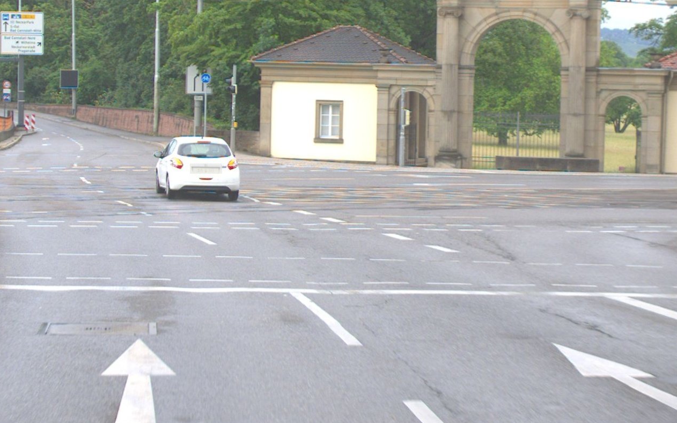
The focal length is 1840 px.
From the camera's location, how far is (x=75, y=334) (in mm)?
15110

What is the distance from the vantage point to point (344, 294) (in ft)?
65.2

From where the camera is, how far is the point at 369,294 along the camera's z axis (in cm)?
1992

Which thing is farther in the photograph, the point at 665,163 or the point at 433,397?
the point at 665,163

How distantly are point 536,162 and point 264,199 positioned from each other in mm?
20211

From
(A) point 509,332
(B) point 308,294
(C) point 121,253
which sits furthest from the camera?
(C) point 121,253

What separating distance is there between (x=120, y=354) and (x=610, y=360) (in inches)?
146

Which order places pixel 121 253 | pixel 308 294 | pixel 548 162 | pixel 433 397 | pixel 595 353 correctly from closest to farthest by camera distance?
pixel 433 397 < pixel 595 353 < pixel 308 294 < pixel 121 253 < pixel 548 162

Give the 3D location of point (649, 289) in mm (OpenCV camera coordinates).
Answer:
(3628, 909, 21615)

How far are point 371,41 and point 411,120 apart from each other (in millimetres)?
5307

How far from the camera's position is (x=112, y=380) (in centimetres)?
1250

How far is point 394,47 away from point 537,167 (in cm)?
1493

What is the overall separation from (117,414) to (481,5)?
63.3 m

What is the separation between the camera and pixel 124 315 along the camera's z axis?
16.8 meters

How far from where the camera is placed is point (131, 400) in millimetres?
11553

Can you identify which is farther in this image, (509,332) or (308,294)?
(308,294)

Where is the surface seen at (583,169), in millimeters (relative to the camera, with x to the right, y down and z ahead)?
(8604, -1485, 64809)

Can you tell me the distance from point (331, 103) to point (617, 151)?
1242 centimetres

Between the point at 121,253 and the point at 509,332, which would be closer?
the point at 509,332

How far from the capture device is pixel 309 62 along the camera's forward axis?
7702 cm

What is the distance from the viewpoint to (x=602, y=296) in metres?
20.5

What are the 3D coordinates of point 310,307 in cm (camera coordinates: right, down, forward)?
(-27, 93, 1794)

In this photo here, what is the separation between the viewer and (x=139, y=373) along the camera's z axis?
12753 millimetres
